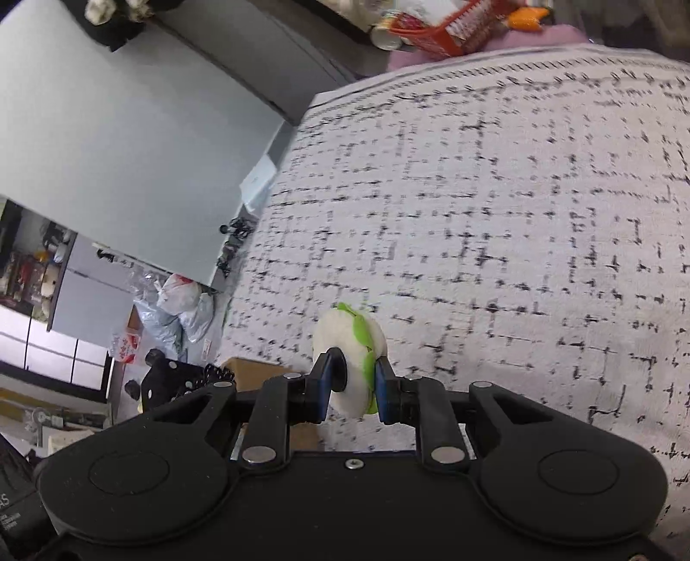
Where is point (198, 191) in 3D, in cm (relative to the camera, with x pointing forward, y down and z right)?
(126.2, -40.6, -68.5)

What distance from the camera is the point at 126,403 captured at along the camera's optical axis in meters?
1.993

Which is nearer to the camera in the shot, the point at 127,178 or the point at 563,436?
the point at 563,436

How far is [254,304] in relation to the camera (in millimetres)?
444

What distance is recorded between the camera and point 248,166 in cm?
140.7

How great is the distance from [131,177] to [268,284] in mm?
1060

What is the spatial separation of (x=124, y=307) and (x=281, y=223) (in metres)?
2.325

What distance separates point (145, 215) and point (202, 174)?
1.032 ft

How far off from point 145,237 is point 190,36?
913 mm

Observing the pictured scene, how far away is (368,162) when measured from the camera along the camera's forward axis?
385 millimetres

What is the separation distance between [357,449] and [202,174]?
134.8cm

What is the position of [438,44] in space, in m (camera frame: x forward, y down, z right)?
(0.351, -0.337, 0.119)

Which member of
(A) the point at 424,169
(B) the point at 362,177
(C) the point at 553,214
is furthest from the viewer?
(B) the point at 362,177

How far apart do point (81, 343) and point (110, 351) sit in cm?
67.5

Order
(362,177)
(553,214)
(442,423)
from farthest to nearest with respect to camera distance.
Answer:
(362,177)
(553,214)
(442,423)

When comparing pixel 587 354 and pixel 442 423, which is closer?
pixel 442 423

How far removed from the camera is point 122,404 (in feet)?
6.722

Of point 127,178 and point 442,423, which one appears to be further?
point 127,178

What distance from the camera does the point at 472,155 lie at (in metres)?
0.299

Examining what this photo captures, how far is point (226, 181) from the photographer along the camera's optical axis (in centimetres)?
135.0

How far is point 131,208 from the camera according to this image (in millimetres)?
1050

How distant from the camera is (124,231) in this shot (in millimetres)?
1049

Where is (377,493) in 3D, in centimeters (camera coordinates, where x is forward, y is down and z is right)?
(4.7, 3.6, 0.4)
